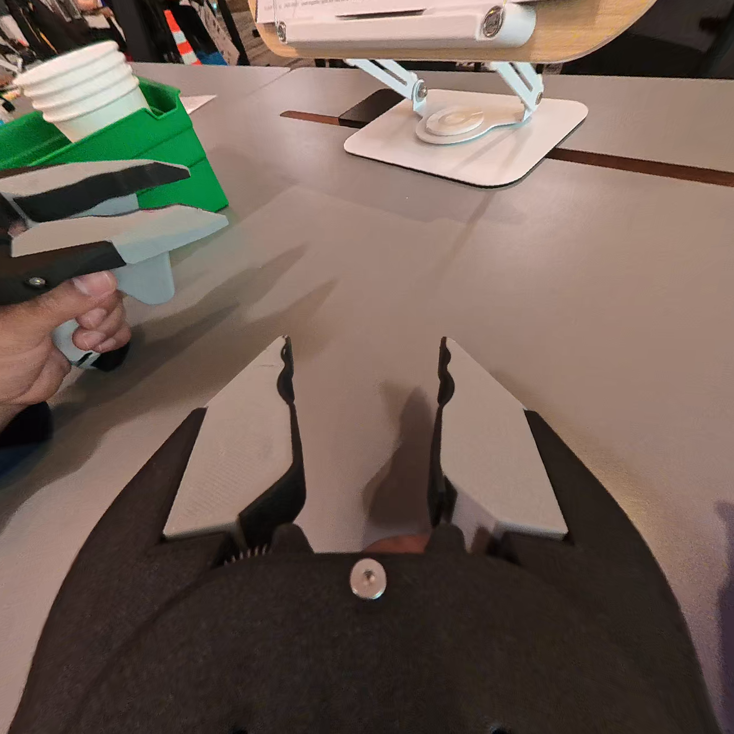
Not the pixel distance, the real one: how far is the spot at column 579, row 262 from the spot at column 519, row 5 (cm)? It's about 14.8 cm.
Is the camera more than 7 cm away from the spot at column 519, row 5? Yes.
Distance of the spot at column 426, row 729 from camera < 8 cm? Yes.
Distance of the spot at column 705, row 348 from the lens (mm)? I'd say 167 mm.
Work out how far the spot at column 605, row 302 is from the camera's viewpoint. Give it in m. That's 0.193 m.
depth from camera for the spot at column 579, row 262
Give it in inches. About 8.4 in.
